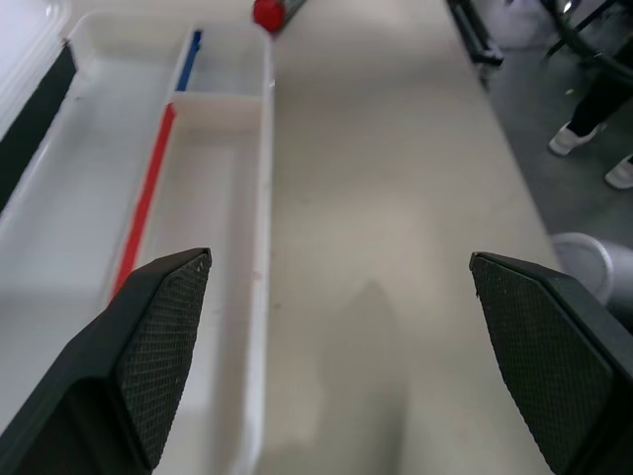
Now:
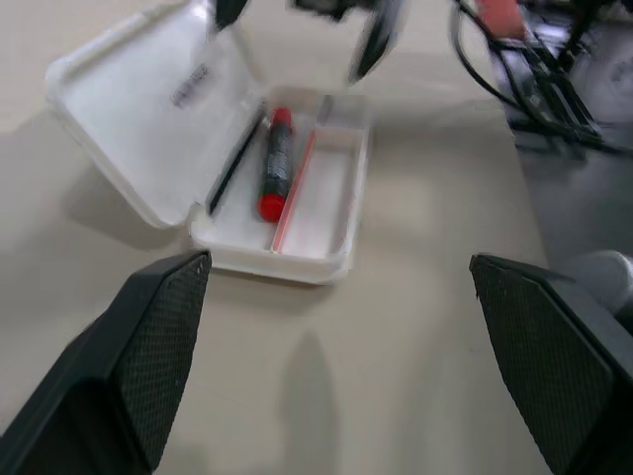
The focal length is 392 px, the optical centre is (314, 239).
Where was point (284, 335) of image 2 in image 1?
out of view
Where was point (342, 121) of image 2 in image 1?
[223, 78]
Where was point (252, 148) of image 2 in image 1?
[51, 148]
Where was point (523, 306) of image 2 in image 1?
on the gripper
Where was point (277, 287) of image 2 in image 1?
out of view
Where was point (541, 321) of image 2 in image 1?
on the gripper
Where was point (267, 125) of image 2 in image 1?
[82, 93]
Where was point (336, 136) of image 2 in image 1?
[213, 111]
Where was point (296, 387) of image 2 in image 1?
out of view
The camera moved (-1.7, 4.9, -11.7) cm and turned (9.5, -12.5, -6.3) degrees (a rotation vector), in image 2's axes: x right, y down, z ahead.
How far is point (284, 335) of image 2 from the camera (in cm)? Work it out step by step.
Match in image 1: out of view, so can't triangulate
Depth by eye ~ 18.0 cm
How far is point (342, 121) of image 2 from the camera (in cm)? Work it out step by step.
Match in image 1: (223, 78)
Lens distortion: small
Without the rotation = (223, 78) rotated by (-9.5, 12.5, 6.3) degrees = (326, 149)
Parallax in y = 149 - 121 = 28 px
Pixels from centre = 149 - 239 = -90 px
Depth = (focal length * move down - pixels from centre * move ahead) / parallax = (392 * 4.9 - (-90) * (-11.7)) / 28 = (1920.8 - 1053) / 28 = 867.8 / 28 = 31.0 cm
